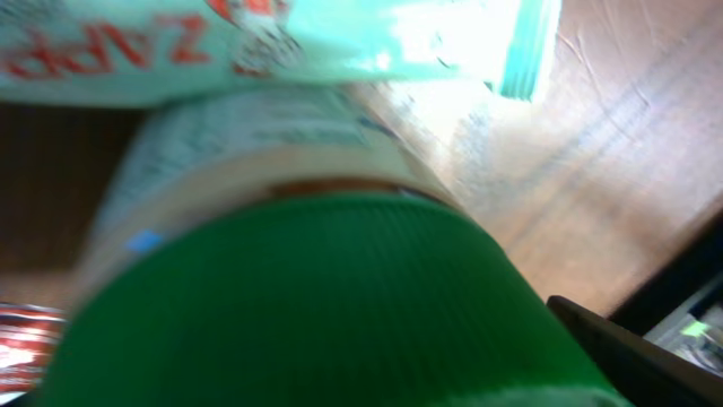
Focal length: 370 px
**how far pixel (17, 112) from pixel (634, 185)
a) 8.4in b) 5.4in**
a

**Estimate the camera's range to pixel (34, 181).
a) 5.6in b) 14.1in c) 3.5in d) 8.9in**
c

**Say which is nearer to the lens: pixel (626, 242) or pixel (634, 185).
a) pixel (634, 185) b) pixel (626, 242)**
a

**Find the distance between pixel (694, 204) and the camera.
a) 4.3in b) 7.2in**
b

